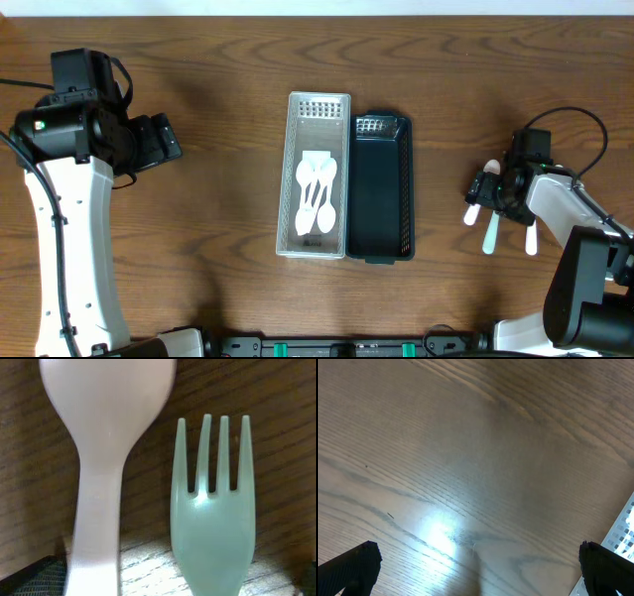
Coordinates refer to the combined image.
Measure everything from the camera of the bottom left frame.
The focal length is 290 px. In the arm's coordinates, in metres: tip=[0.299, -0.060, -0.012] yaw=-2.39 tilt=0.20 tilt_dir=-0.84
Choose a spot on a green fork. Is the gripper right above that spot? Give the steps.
Green fork: at (211, 523)
Going straight down, the gripper lands at: (181, 578)
Gap right in the image ≈ 0.008 m
Gap up in the image ≈ 0.022 m
Image right, in the arm's axes = (cos(yaw), sin(yaw)) = (cos(-2.39), sin(-2.39)) = (-0.731, -0.683)
Image up, in the arm's axes = (-sin(yaw), cos(yaw)) = (0.683, -0.731)
Move = gap right × image right + gap up × image up = 0.008 × (-0.731, -0.683) + 0.022 × (0.683, -0.731) = (0.009, -0.022) m
Target = tip + move = (0.299, -0.060) + (0.009, -0.022) = (0.308, -0.082) m
Distance to move = √(0.009² + (-0.022)²) = 0.024 m
Lined up (within 0.02 m)? 0.024 ≥ 0.02, so no
